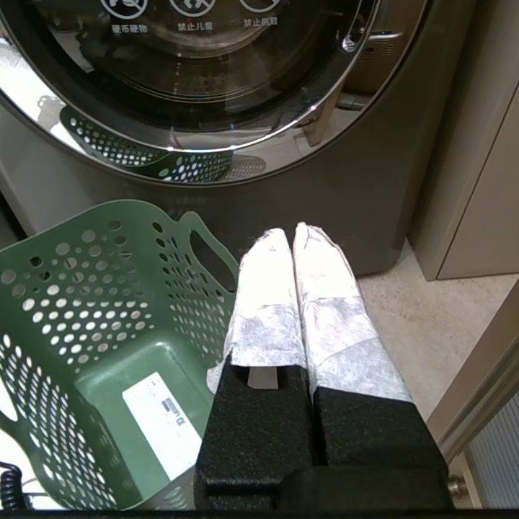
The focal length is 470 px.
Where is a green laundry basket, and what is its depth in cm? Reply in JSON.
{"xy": [98, 307], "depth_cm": 72.4}
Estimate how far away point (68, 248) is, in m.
0.634
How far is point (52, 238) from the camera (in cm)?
61.0
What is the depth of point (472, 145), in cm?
64.8
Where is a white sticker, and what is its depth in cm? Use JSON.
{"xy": [162, 420], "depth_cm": 73.2}
